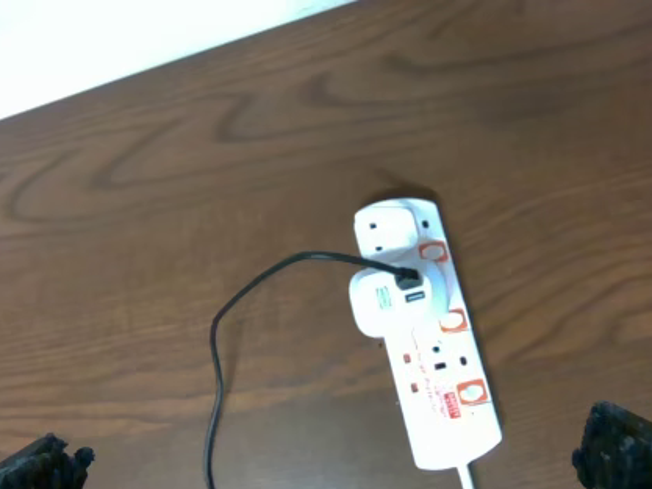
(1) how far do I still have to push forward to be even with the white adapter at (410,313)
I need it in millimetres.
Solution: 245 millimetres
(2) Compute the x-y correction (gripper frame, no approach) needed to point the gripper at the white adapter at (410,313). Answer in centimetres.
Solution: 7.2 centimetres right, then 10.0 centimetres down
